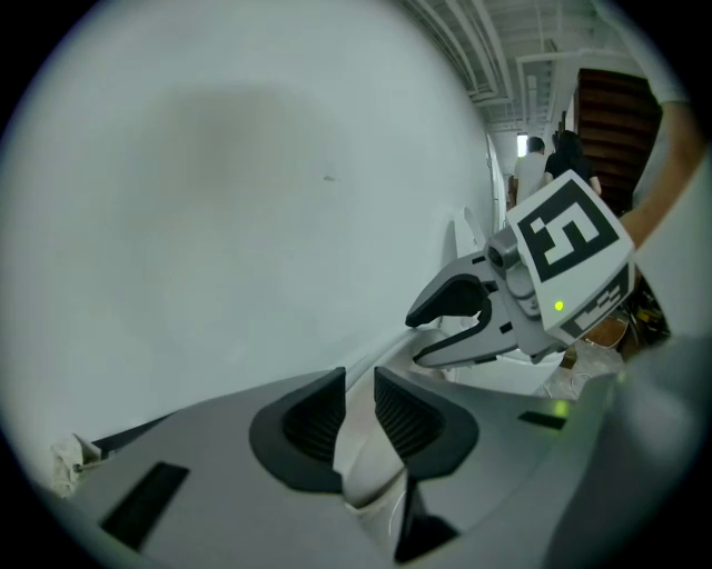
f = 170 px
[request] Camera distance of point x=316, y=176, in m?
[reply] 0.298 m
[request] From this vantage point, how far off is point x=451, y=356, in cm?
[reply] 12.6 cm
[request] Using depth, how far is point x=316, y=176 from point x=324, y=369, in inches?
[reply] 17.4 in
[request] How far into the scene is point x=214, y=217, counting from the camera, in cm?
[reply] 20.4 cm
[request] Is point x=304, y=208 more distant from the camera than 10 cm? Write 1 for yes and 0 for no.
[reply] 1
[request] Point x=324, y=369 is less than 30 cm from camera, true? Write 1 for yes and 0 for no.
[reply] 0
